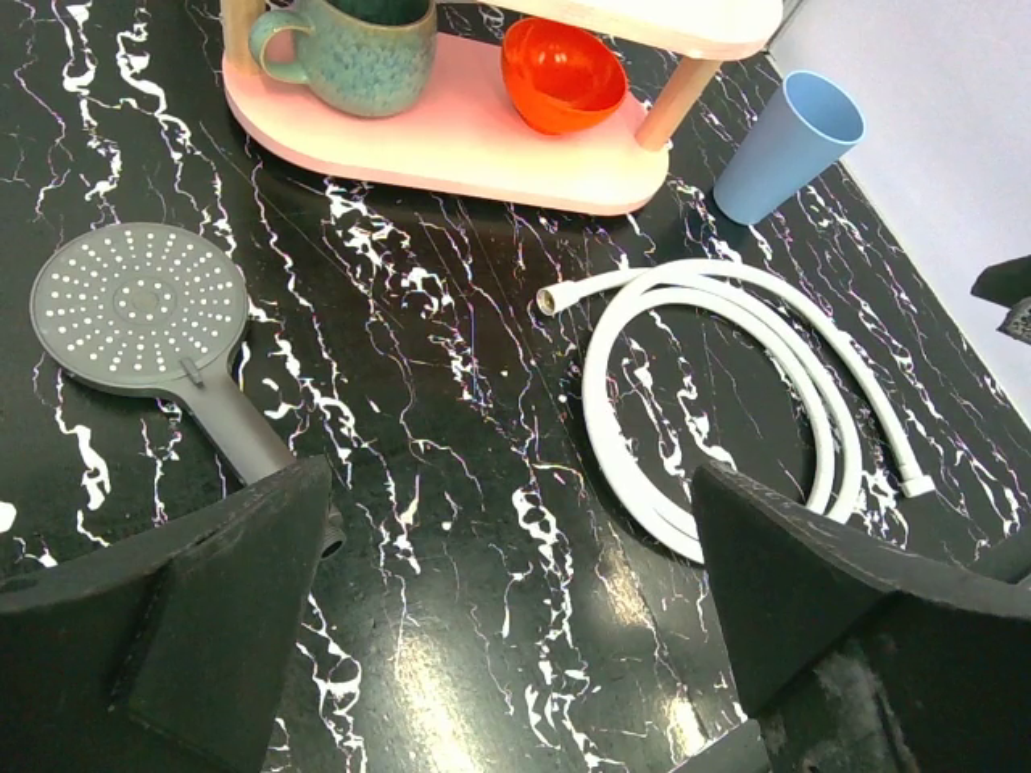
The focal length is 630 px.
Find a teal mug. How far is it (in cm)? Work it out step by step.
Location: (363, 52)
Edge pixels: (255, 58), (432, 58)
Size in the image = 432 - 255 = 177 px
Physical size ~ 12.5 cm
Depth = focal length * physical size / size in the image = 630 * 12.5 / 177 = 44.5 cm
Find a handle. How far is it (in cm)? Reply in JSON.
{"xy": [242, 434], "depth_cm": 36.8}
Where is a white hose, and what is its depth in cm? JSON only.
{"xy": [667, 522], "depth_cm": 45.1}
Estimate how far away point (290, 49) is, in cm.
45.5
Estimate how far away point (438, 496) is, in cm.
42.1
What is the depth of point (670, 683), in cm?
41.8
